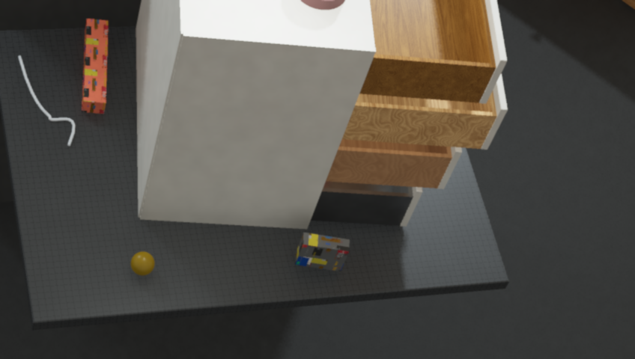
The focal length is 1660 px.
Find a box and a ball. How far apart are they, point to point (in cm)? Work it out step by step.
Box: pixel (322, 251), depth ≈ 305.0 cm
Ball: pixel (142, 263), depth ≈ 297.4 cm
Difference in the image plane ≈ 32.3 cm
Depth difference = 305.0 - 297.4 = 7.6 cm
Total distance = sqrt(difference in the image plane^2 + depth difference^2) = sqrt(32.3^2 + 7.6^2) = 33.2 cm
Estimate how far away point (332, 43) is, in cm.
270.1
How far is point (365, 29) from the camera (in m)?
2.734
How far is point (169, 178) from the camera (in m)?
2.970
